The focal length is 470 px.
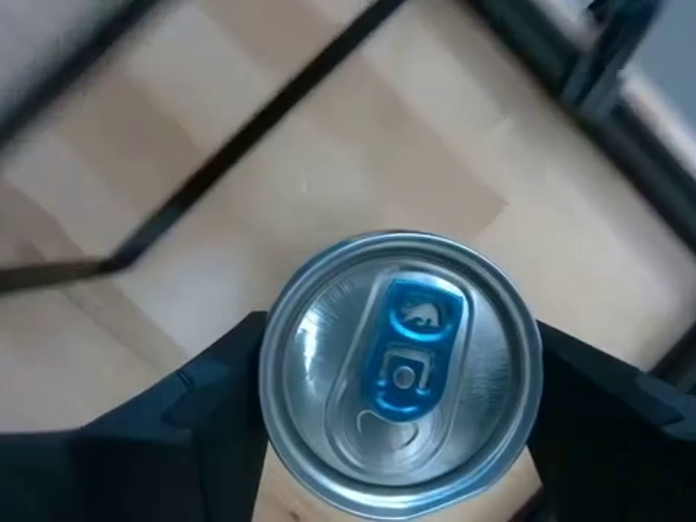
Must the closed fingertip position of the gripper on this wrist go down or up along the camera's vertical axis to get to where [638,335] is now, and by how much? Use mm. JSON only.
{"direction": "down", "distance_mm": 22}

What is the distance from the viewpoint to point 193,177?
0.23m

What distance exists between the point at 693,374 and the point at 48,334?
320mm

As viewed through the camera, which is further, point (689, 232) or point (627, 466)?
point (689, 232)

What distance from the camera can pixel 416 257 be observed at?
87mm

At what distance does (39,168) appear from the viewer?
0.23 meters

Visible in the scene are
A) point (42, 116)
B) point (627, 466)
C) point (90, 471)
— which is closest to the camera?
point (90, 471)

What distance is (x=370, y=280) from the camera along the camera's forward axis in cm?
8.7

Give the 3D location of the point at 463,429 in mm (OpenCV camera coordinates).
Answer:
(21, 31, 85)

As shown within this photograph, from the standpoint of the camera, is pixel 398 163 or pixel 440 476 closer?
pixel 440 476

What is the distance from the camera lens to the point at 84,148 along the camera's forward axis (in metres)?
0.23

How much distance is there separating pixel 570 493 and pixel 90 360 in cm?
22.1

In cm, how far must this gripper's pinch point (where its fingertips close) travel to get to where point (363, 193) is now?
13.7

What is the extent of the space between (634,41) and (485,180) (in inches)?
3.69

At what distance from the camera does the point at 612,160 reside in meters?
0.24

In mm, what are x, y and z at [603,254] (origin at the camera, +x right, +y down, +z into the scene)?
(136, -3, 245)

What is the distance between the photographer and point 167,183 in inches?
9.03

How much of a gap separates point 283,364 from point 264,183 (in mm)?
161

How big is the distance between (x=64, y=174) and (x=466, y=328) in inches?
8.52

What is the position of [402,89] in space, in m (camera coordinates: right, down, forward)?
(0.027, -0.086, 0.236)

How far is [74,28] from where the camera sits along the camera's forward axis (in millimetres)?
224

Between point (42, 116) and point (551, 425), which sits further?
point (42, 116)

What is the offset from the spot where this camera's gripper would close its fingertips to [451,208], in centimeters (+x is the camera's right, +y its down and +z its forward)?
(4.0, -4.5, 13.0)

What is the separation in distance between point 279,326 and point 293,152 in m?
0.16

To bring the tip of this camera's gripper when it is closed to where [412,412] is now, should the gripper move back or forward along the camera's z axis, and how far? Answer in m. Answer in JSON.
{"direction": "back", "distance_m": 0.025}

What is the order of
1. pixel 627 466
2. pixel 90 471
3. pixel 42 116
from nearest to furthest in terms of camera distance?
pixel 90 471 → pixel 627 466 → pixel 42 116

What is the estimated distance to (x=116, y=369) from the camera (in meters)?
0.23
